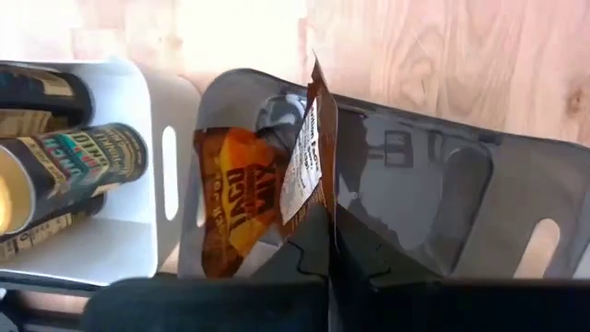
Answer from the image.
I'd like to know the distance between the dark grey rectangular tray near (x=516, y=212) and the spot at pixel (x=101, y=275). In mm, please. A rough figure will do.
289 millimetres
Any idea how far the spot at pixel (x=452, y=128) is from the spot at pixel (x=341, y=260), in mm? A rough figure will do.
173 millimetres
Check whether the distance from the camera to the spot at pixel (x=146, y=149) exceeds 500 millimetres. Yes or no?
no
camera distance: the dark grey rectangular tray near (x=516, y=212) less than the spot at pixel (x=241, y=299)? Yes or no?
no
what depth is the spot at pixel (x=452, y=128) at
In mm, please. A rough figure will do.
211 millimetres
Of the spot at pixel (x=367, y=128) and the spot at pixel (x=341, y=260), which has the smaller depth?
the spot at pixel (x=341, y=260)
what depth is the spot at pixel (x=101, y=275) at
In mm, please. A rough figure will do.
187 millimetres
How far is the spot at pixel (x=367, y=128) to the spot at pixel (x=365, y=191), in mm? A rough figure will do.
48 millimetres
